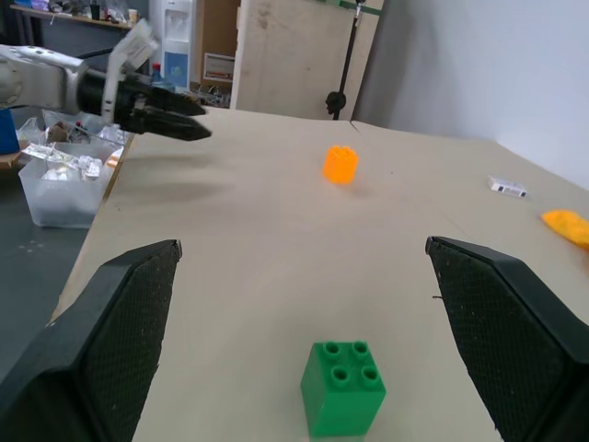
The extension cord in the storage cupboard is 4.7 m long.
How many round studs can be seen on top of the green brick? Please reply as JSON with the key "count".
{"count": 4}
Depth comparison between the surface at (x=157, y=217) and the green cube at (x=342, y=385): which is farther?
The surface at (x=157, y=217)
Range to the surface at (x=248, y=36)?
1.111 m
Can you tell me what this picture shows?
A robot gripper's two dark fingers frame a pale tabletop with a green toy brick up close, an orange block farther back, and another robot arm reaching in from the left.
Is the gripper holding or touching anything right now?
No, the gripper is open and isn't holding anything.
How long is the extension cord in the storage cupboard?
The extension cord in the storage cupboard is 4.7 m long.
